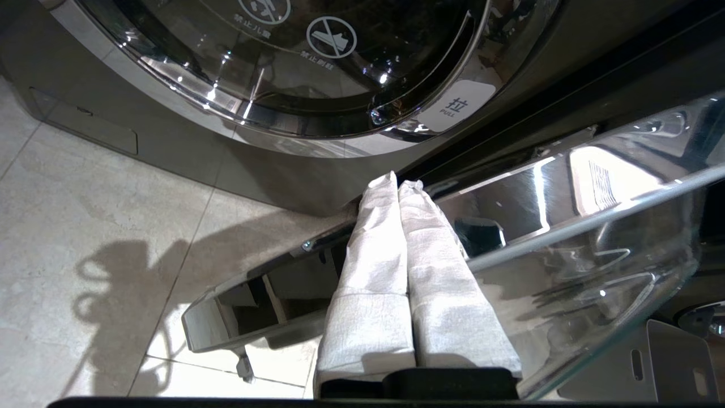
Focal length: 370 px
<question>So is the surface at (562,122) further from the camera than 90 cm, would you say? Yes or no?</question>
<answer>no</answer>
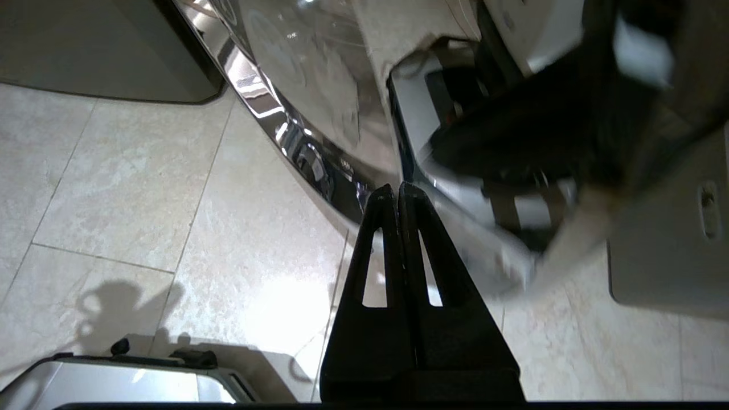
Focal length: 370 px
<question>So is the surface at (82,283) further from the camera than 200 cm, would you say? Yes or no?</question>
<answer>no</answer>
